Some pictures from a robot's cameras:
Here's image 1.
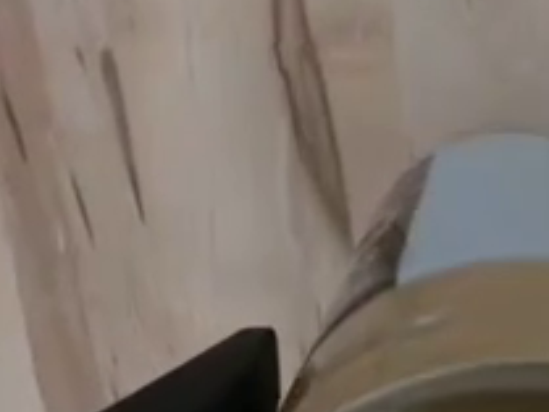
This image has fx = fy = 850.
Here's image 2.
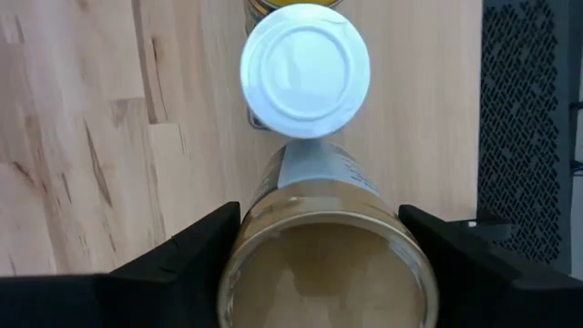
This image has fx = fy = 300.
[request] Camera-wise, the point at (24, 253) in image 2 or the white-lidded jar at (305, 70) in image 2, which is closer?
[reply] white-lidded jar at (305, 70) in image 2
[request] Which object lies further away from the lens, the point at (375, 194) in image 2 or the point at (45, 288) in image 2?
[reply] point at (375, 194) in image 2
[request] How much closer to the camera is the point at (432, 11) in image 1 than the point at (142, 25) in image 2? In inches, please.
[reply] 6.2
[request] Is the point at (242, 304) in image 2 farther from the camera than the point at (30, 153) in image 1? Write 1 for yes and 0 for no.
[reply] 0
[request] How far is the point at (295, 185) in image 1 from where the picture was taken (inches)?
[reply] 7.2
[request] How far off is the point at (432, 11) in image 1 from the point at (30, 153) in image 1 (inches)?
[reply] 3.6
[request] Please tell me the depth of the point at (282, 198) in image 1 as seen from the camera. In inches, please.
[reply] 7.3
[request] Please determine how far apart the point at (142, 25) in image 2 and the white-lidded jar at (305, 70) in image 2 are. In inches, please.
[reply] 12.1
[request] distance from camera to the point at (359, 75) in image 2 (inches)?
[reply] 4.1
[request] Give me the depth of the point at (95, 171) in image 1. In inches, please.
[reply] 7.6
